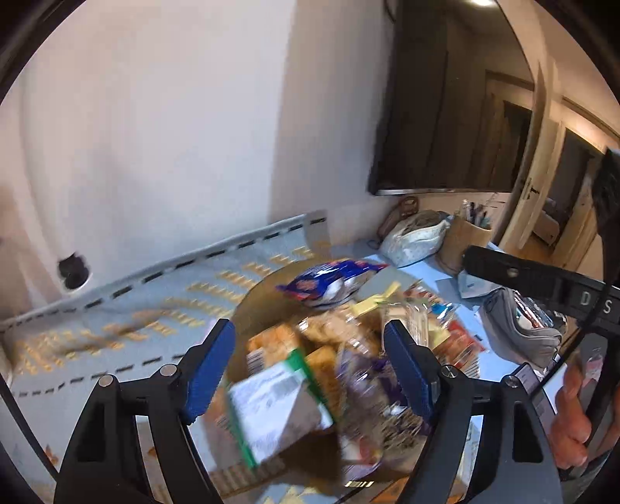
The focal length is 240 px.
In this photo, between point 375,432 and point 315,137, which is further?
point 315,137

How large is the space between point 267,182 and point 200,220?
10.4 centimetres

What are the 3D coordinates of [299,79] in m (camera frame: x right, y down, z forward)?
(-0.010, -0.228, 0.238)

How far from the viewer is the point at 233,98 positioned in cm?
21.8

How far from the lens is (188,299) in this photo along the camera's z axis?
0.259m

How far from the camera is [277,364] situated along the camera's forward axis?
0.162 m

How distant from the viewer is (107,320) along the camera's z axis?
18.3 centimetres

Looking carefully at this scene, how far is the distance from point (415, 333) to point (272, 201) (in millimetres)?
252

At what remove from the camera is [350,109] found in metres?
0.297

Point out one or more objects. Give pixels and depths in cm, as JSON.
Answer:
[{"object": "plate", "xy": [255, 298], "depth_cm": 24.1}, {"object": "patterned blue mat", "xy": [116, 333], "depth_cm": 19.8}]

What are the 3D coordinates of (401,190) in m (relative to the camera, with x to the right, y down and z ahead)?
(0.129, -0.095, 0.300)

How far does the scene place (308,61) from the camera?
226mm

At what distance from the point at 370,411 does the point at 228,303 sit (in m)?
0.222

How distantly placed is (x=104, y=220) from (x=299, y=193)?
10.94 inches

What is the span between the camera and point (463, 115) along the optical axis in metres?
0.283

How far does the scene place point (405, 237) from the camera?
0.405 metres

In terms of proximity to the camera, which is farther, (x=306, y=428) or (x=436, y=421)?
(x=306, y=428)

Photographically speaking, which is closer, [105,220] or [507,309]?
[105,220]
